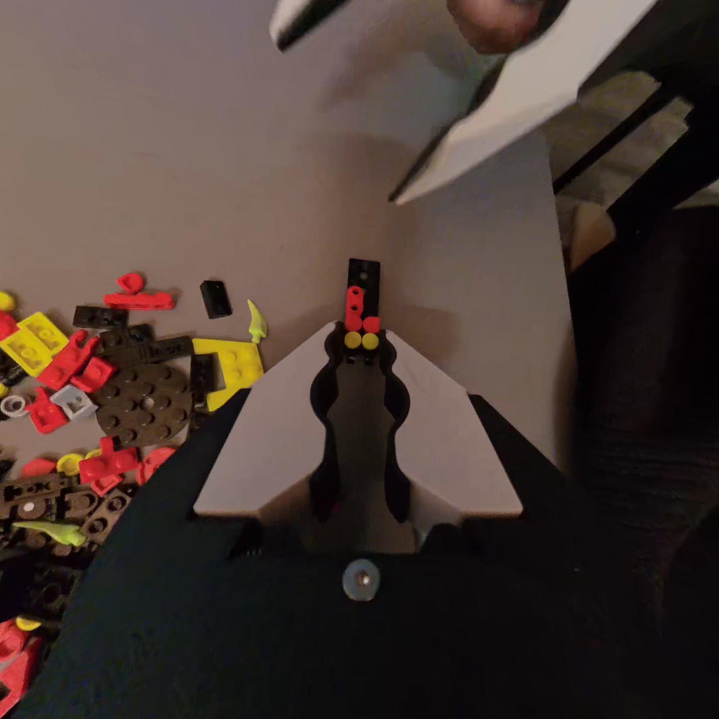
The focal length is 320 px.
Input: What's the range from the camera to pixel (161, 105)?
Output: 0.155 meters.
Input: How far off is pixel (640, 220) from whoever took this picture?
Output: 0.323 meters.
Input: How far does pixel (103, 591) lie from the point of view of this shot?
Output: 0.053 meters.
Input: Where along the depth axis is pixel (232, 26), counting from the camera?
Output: 0.174 meters.
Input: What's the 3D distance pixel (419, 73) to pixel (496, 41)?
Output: 0.074 meters.
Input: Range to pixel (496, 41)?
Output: 0.146 meters.
